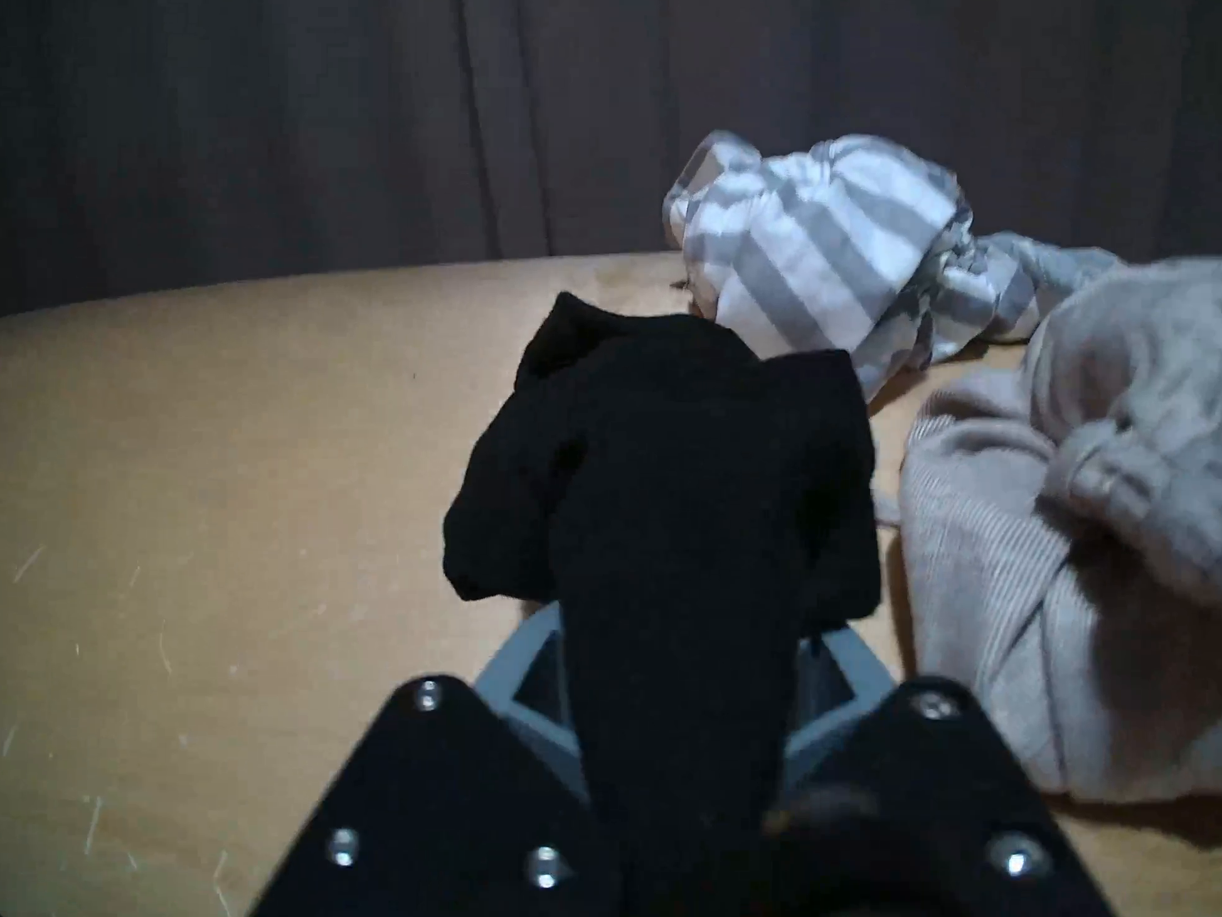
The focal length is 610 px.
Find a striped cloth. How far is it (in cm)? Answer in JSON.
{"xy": [845, 246], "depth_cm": 22.8}
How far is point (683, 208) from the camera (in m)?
0.357
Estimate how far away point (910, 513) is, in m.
0.150
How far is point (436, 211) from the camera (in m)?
0.896
